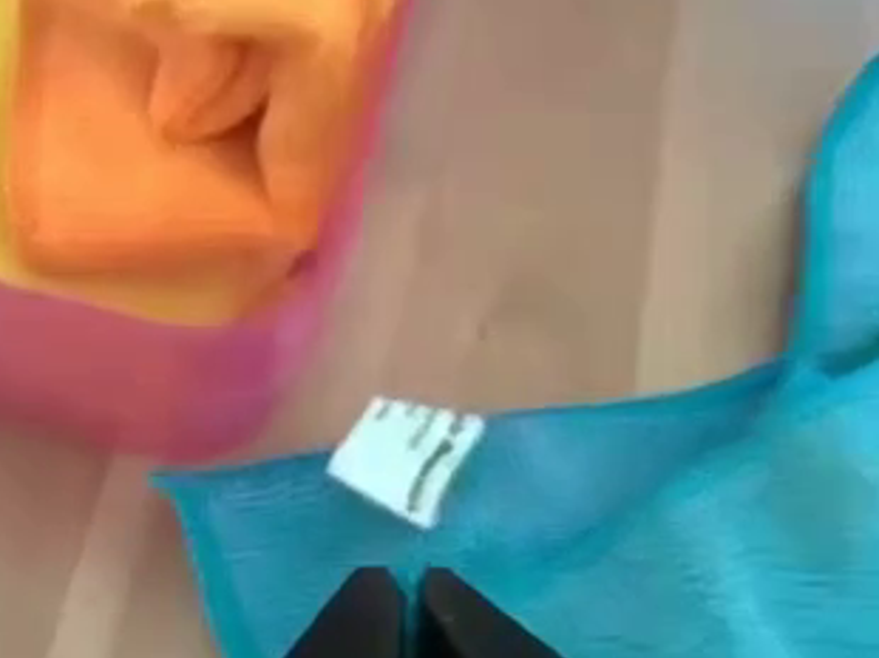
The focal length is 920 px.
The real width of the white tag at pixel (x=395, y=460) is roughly 0.019 meters.
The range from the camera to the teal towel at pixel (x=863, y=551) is 0.146 meters.
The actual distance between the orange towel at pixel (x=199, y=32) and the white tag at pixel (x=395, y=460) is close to 0.076 meters.
